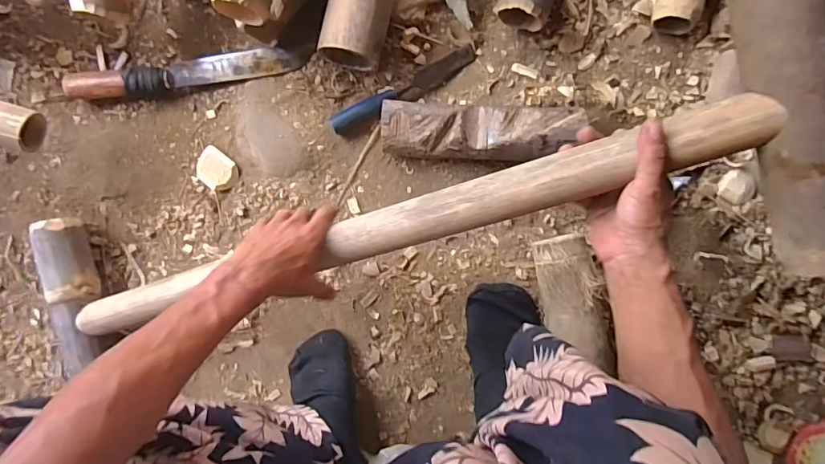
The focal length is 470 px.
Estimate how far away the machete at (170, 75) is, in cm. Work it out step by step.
Endpoints: (62, 90), (310, 58)
Actual span ≈ 35.2 cm
Span in the image = sqrt((310 - 62)^2 + (90 - 58)^2) = 250 px
Depth = focal length * actual span / span in the image = 470 * 35.2 / 250 = 66.2 cm
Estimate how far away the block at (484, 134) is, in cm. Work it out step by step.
Endpoints: (380, 115), (588, 124)
Actual span ≈ 28.5 cm
Span in the image = sqrt((588 - 380)^2 + (124 - 115)^2) = 208 px
Depth = focal length * actual span / span in the image = 470 * 28.5 / 208 = 64.4 cm
